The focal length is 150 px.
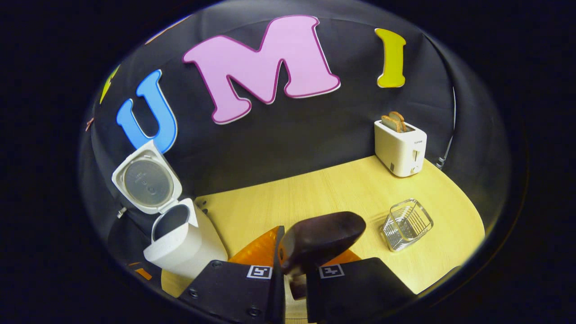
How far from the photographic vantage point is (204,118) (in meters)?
0.340

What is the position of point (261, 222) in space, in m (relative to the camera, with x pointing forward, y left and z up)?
(0.427, 0.087, -0.207)

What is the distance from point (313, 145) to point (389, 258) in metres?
0.446

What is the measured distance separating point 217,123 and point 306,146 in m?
0.292

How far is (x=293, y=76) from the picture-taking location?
29.4cm

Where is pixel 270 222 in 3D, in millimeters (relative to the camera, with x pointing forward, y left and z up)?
(420, 58, -202)

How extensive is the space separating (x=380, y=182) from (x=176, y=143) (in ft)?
2.322

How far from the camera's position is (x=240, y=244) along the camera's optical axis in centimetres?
36.6

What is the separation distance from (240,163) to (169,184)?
0.284 metres

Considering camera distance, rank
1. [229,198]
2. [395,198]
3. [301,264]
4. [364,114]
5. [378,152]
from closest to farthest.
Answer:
1. [301,264]
2. [395,198]
3. [364,114]
4. [378,152]
5. [229,198]

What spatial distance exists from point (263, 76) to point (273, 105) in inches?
3.80

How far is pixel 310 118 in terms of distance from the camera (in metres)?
0.402

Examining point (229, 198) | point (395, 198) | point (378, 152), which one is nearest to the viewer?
point (395, 198)

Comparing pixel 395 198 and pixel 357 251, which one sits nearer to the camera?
pixel 357 251

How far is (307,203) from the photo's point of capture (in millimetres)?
449

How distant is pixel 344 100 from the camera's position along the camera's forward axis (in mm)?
370

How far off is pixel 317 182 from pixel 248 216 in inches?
11.15

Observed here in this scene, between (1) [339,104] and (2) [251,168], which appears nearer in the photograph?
(1) [339,104]

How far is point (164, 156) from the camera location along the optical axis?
1.283 feet

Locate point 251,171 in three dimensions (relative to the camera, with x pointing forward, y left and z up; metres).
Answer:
(0.533, 0.141, -0.024)

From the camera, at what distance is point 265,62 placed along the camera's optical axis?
25.5cm

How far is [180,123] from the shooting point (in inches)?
12.88

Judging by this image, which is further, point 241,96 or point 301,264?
point 241,96
